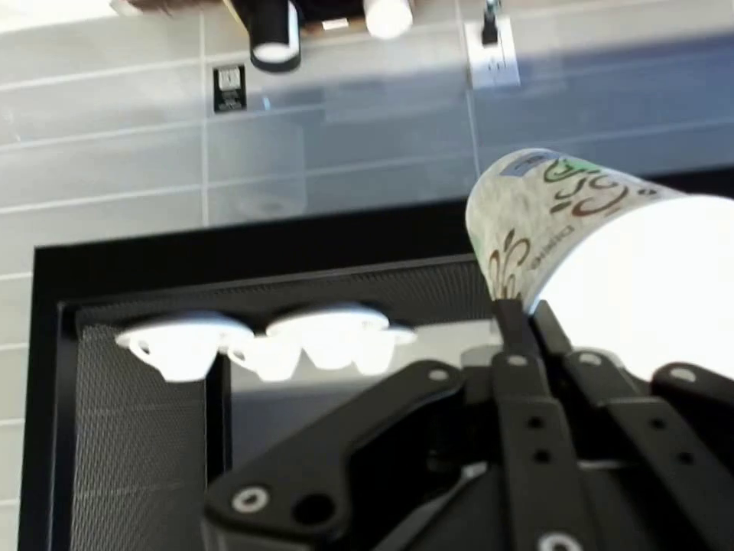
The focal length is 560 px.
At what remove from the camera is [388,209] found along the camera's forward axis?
0.41m

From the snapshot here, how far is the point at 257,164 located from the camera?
843 mm

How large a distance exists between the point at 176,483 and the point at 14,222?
47.3cm

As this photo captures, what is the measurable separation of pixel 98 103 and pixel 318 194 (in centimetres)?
38.2

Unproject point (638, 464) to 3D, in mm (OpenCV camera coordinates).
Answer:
(44, 31, 87)

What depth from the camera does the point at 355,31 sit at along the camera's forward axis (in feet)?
2.81

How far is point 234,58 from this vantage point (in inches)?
34.85

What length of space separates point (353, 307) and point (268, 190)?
1.326 feet

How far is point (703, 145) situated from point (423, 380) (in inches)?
31.56

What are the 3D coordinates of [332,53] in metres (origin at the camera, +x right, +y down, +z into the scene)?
(-0.051, -0.338, 0.863)

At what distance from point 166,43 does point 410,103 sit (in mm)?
400

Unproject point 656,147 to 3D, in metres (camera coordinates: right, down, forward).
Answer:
(0.405, -0.180, 0.754)

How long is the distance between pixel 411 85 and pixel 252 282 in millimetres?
528

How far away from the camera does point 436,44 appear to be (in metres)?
0.84

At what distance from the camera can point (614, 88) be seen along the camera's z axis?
78.2 cm

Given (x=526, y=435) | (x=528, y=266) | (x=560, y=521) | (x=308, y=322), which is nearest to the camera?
(x=560, y=521)

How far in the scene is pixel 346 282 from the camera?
0.42m

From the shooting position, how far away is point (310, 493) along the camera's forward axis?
0.09 m

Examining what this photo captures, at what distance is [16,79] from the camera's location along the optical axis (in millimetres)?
936

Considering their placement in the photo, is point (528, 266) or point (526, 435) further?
point (528, 266)

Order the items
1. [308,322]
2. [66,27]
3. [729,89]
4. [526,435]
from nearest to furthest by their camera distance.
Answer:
[526,435]
[308,322]
[729,89]
[66,27]

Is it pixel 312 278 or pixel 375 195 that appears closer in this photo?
pixel 312 278

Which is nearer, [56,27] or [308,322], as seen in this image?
[308,322]
